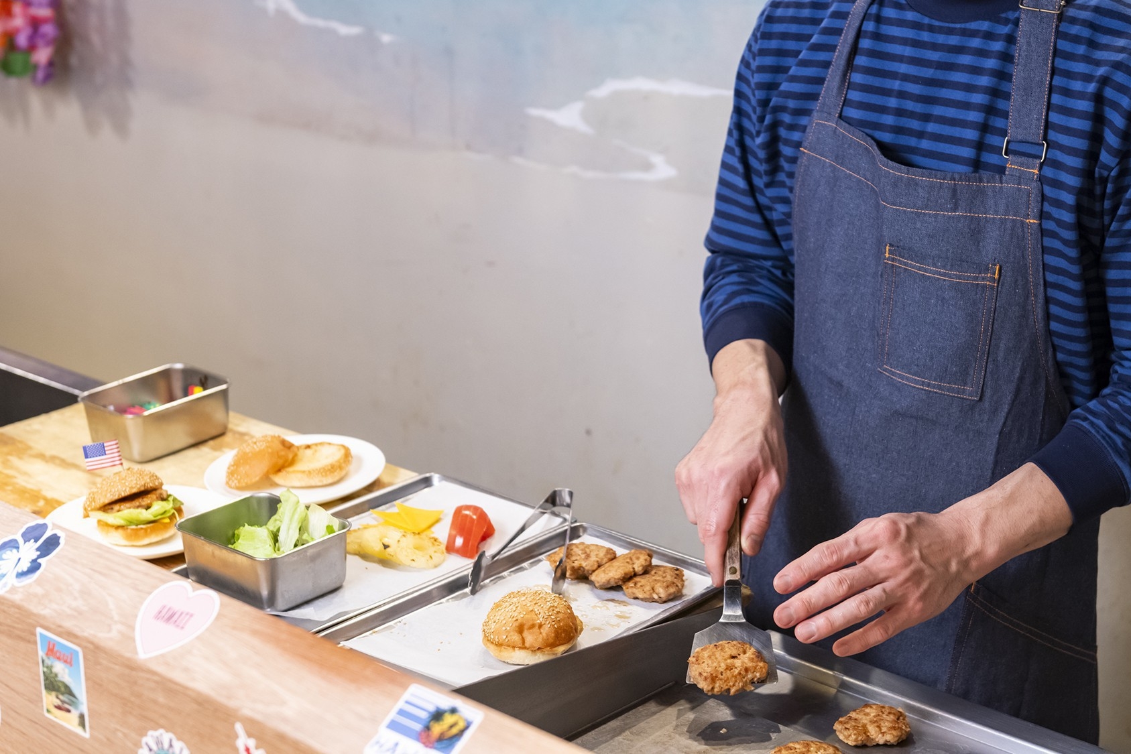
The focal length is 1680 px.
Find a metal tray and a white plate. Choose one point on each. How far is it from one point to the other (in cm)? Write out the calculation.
Metal tray: pixel (505, 572), depth ≈ 179.6 cm
White plate: pixel (323, 494), depth ≈ 197.5 cm
Difference in the image plane ≈ 24.3 cm
Depth difference = 197.5 - 179.6 = 17.9 cm
Total distance = sqrt(difference in the image plane^2 + depth difference^2) = sqrt(24.3^2 + 17.9^2) = 30.2 cm
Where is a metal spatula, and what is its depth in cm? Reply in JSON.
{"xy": [733, 612], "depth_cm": 160.5}
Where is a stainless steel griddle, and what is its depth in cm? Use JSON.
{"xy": [741, 723], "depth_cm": 154.3}
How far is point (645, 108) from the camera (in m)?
2.72
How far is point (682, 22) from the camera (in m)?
2.62
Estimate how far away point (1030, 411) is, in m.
1.70
